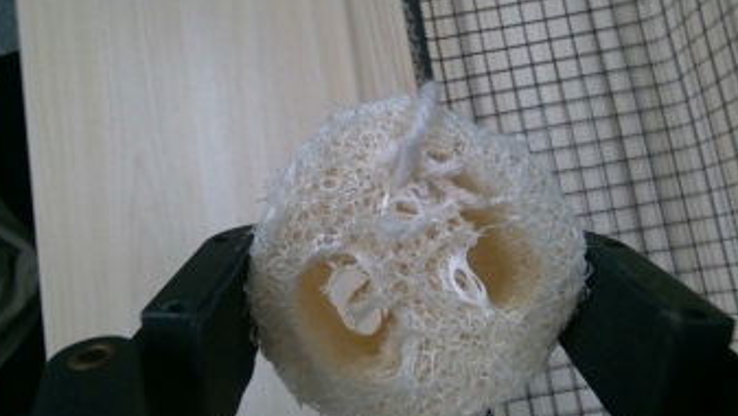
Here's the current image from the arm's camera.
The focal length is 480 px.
Input: Now find how far the spot at (226, 410) is from the loofah sponge at pixel (414, 272). Measure in cm. Return JSON.
Output: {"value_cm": 3.7}
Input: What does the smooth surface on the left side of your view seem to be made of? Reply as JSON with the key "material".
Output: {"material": "wood or wood-effect laminate"}
Input: Is the camera more than 20 cm away from the loofah sponge at pixel (414, 272)? Return JSON.
Output: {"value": false}
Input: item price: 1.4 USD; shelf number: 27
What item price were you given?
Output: 1.4 USD
Input: What's the depth to the spot at (537, 75)? Measure in cm. Return JSON.
Output: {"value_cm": 27.7}
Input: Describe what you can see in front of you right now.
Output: A pale, fibrous loofah with a white cord on it is between two black gripper fingers. Behind it are a light wood-grain surface on the left and a dark wire mesh grid on the right.
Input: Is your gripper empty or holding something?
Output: Holding something
Input: Can you tell how far the spot at (235, 261) is from the camera? Measure in cm. Return JSON.
Output: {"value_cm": 8.1}
